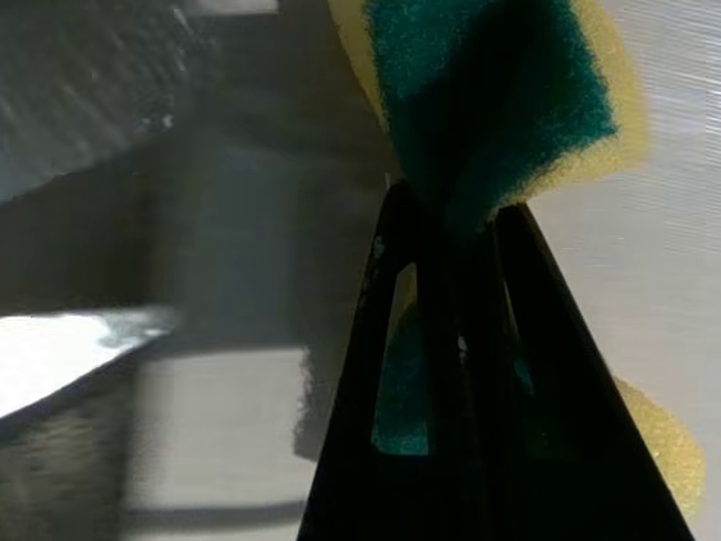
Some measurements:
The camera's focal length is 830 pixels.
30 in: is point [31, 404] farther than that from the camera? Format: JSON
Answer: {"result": false}
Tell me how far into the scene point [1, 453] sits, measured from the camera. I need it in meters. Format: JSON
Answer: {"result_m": 0.420}
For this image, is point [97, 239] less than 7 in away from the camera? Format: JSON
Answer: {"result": false}
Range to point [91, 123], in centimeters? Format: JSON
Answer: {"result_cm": 40.8}
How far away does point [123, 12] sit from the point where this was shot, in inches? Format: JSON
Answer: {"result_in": 15.7}
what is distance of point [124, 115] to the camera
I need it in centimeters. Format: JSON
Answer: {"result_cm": 41.5}
